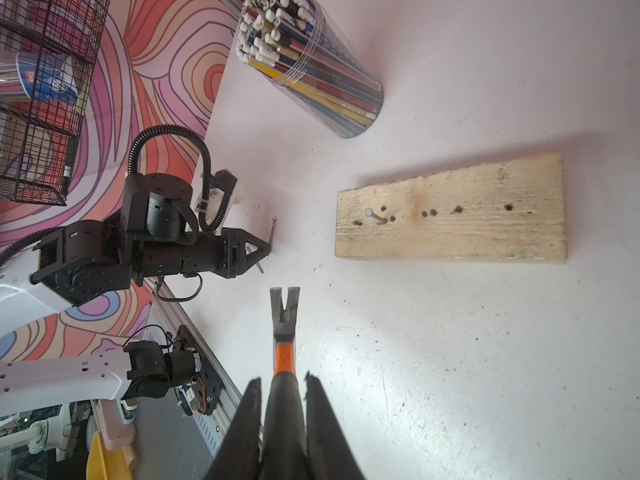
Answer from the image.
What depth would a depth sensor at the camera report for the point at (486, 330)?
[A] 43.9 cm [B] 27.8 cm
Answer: B
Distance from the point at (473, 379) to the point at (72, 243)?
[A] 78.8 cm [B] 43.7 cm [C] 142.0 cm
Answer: B
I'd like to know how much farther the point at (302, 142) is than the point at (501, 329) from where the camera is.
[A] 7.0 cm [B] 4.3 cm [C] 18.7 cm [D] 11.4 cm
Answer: C
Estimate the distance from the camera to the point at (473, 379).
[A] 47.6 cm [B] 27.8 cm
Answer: B
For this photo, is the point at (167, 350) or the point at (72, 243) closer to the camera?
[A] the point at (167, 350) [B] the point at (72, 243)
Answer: B
